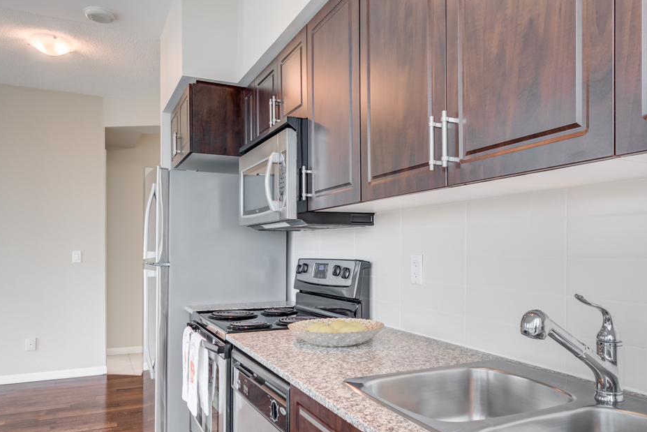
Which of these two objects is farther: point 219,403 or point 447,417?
point 219,403

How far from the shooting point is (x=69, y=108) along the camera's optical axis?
510cm

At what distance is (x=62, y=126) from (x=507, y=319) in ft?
15.6

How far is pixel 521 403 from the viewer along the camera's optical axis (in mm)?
1292

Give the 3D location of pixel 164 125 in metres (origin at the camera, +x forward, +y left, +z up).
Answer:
(3.69, 1.08, 0.61)

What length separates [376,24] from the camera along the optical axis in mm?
1614

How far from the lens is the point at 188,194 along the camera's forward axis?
9.55ft

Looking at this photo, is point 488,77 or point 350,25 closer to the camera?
point 488,77

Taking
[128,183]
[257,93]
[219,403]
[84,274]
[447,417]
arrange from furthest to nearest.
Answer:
[128,183], [84,274], [257,93], [219,403], [447,417]

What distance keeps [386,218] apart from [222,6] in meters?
1.77

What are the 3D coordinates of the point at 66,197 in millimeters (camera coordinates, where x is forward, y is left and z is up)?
(5021, 2369, 153)

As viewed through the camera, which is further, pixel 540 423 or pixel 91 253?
pixel 91 253

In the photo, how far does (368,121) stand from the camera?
1643 millimetres

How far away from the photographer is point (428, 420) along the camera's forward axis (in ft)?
3.27

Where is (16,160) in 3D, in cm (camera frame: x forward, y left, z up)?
(488, 273, 48)

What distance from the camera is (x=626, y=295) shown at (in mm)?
1172

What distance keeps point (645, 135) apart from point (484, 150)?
0.38 m

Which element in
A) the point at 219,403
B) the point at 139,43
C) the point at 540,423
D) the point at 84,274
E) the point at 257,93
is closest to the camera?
the point at 540,423

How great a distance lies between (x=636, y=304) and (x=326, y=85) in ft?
4.09

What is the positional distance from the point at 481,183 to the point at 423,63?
1.23ft

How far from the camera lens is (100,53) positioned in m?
4.13

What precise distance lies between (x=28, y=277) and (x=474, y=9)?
485 cm

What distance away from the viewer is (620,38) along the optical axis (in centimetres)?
85
